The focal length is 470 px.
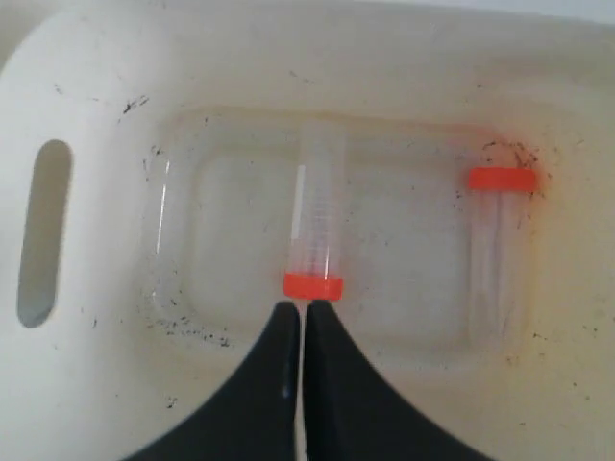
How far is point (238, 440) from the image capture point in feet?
0.204

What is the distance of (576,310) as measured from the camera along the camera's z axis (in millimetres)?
226

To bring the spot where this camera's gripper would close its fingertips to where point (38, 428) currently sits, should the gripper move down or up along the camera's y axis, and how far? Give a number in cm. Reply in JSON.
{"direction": "down", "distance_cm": 4.8}

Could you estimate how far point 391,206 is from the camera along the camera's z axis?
0.289 m

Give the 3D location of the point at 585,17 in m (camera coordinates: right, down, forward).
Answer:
(0.089, -0.061, 0.152)

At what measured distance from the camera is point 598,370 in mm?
205

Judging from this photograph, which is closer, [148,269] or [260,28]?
[260,28]

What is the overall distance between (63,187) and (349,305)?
16.9cm

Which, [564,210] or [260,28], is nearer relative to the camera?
[260,28]

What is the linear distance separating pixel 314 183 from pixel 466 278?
107mm

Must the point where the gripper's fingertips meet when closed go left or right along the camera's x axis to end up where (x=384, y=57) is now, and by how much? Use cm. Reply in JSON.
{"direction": "right", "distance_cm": 3.3}

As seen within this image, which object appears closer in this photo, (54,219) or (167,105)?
(54,219)

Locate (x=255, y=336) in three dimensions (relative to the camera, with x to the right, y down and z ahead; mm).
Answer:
(-31, 77, 291)

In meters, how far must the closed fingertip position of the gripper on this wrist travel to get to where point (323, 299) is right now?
0.166

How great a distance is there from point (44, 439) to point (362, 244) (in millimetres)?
185

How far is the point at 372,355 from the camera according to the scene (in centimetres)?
28.7

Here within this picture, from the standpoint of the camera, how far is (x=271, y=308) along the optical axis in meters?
0.290

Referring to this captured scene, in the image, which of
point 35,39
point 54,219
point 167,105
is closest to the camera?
point 35,39

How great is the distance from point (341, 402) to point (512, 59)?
0.160 meters

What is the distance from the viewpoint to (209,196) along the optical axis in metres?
0.294

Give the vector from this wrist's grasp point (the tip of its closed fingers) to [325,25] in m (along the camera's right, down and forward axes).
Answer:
(0.008, -0.099, 0.052)

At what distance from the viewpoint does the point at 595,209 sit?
0.216 m

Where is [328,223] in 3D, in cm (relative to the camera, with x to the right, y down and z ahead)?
(1.4, 0.8, 29.1)

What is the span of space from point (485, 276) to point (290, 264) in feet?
0.383

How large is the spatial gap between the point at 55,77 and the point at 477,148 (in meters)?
0.225

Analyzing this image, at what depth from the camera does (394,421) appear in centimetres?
6.9

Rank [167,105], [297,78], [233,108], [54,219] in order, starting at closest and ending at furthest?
[54,219]
[297,78]
[167,105]
[233,108]
